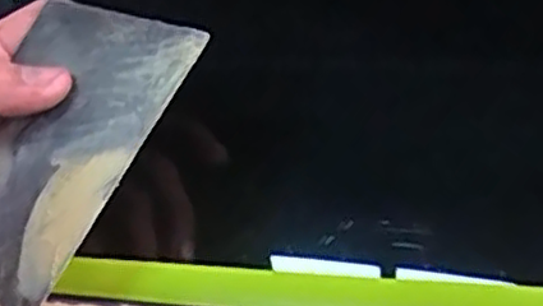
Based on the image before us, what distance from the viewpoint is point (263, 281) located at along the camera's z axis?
12.17 inches

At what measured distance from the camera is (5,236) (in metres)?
0.32

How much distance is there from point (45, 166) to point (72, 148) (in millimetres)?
13

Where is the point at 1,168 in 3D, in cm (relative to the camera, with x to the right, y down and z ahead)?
(-10.5, 0.6, 33.0)

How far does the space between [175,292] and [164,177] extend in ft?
0.30

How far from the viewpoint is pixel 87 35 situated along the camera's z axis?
0.34 meters

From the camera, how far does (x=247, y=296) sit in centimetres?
30.5

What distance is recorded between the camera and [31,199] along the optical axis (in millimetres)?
317

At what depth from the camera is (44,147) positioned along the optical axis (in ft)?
1.06

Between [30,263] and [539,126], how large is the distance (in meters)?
0.23

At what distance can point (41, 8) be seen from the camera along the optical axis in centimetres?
35.0

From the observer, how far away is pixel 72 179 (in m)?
0.31

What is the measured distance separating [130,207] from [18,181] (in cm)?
7.5

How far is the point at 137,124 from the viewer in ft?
1.00

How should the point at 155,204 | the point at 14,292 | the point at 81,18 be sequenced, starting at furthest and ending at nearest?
1. the point at 155,204
2. the point at 81,18
3. the point at 14,292

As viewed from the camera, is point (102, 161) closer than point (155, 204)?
Yes

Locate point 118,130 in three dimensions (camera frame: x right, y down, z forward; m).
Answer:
(-0.056, -0.008, 0.310)

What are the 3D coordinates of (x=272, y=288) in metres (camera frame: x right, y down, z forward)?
(0.000, 0.048, 0.305)

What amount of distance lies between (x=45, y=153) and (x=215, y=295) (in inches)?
3.31

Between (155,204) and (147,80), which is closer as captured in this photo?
(147,80)

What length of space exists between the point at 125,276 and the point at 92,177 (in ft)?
0.14

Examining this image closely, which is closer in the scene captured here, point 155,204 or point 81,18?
point 81,18

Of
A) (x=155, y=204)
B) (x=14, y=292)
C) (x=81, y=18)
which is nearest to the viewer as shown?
(x=14, y=292)
